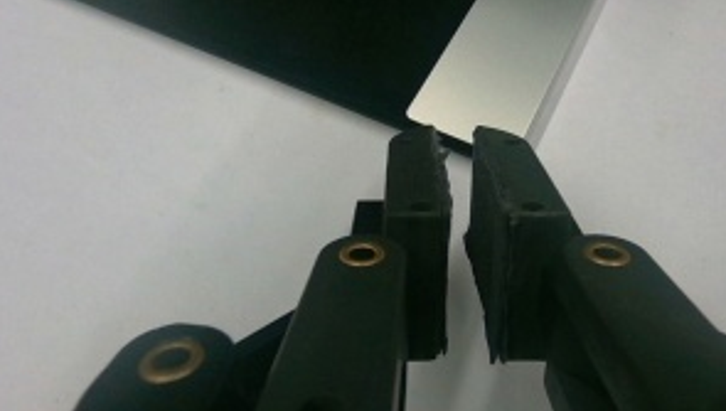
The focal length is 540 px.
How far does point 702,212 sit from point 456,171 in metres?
0.058

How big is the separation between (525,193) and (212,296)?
74 millimetres

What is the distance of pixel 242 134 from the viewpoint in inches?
5.56

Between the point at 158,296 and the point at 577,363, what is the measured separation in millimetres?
91

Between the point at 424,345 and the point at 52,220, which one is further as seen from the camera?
the point at 52,220

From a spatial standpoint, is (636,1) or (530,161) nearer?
(530,161)

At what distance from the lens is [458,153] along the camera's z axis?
13.0cm

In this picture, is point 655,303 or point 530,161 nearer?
point 655,303

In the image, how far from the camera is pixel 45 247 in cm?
13.3

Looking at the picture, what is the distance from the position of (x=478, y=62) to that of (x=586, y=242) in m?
0.081

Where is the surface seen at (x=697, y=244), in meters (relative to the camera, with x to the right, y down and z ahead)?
(0.075, 0.009, 0.112)

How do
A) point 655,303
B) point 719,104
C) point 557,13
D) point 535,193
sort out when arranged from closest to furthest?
point 655,303, point 535,193, point 719,104, point 557,13

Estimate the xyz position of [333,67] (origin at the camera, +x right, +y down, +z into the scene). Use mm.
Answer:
(-8, -37, 146)

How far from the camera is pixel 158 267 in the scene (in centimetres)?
12.7

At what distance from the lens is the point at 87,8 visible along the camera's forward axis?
170 mm

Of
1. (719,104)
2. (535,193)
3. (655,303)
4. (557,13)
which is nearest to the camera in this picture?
(655,303)

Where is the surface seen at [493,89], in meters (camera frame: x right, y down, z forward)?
(0.035, -0.031, 0.138)

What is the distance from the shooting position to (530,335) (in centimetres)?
8.3

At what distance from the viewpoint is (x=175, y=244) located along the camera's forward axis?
129mm

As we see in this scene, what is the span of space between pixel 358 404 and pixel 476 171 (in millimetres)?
57

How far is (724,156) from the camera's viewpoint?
0.396 feet

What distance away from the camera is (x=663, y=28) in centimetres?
14.0

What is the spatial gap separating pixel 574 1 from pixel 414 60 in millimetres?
52
